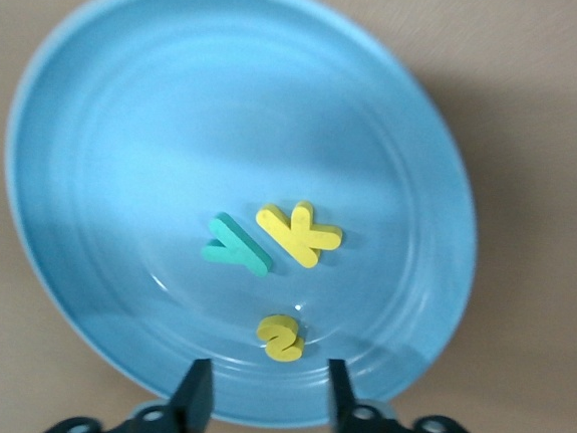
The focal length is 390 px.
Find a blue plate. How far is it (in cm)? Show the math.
Location: (89, 118)
Edges: (11, 207), (473, 207)
Size in the image = 473 - 11 = 462 px
Physical size ~ 19.0 cm
Distance = focal length * physical size / size in the image = 390 * 19.0 / 462 = 16.0 cm
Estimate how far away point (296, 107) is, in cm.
14.8
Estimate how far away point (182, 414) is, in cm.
12.1
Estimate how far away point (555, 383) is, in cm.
18.4
